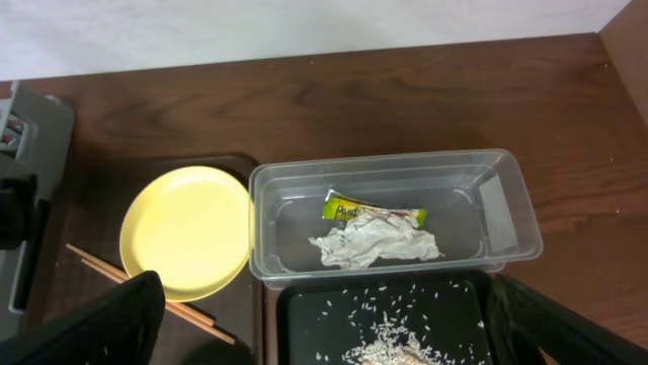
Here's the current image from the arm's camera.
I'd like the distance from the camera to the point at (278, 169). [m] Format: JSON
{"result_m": 0.393}
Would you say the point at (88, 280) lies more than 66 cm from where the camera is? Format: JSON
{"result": false}
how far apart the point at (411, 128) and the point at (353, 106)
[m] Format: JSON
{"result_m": 0.100}
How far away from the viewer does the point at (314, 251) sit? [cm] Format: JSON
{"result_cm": 44.7}
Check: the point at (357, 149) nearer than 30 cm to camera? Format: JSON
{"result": false}
